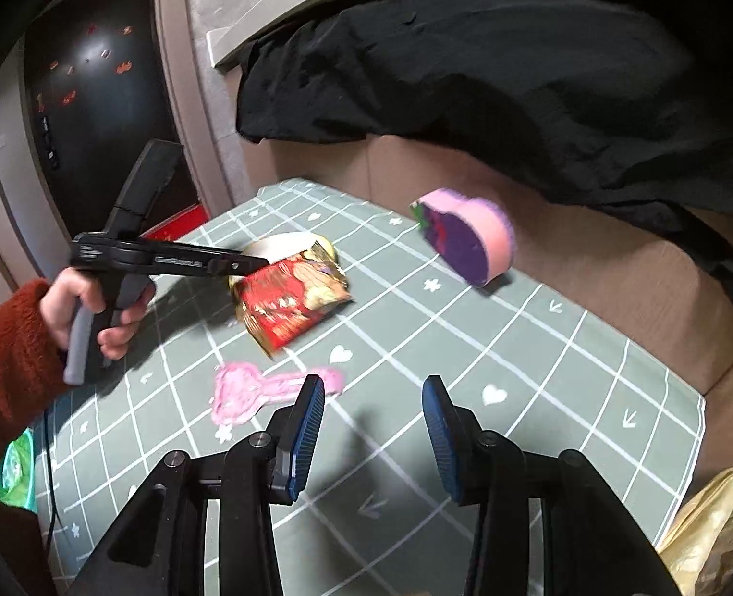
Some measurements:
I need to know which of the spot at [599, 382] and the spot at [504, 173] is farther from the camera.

The spot at [504, 173]

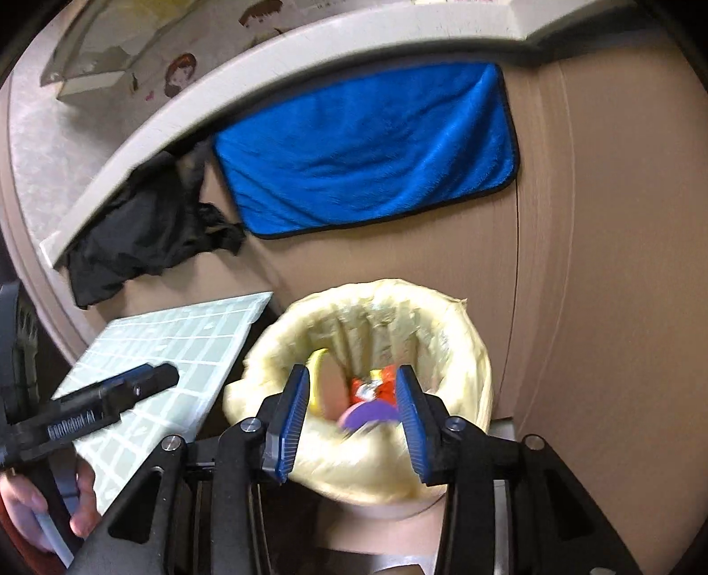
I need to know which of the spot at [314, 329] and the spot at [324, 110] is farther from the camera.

The spot at [314, 329]

